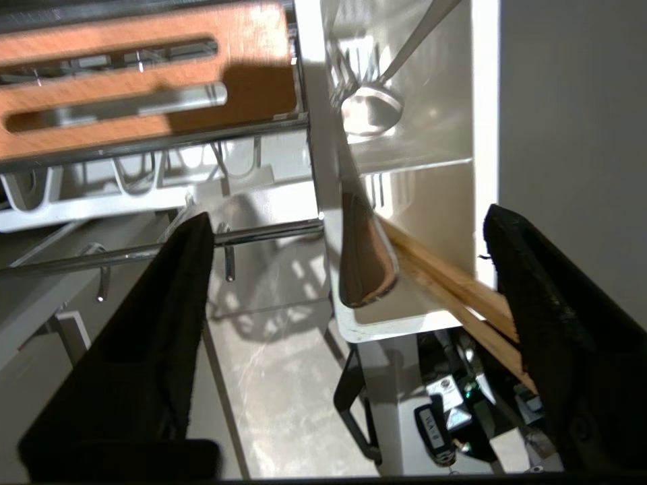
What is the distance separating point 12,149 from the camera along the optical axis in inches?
7.61

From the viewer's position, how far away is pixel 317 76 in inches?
6.83

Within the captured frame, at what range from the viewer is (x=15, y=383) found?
287 millimetres

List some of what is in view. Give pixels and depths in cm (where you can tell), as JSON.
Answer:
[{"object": "caddy", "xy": [427, 168]}, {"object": "silver fork", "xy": [365, 262]}, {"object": "wooden chopsticks", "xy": [454, 289], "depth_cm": 20.2}]

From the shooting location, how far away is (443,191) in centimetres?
20.8
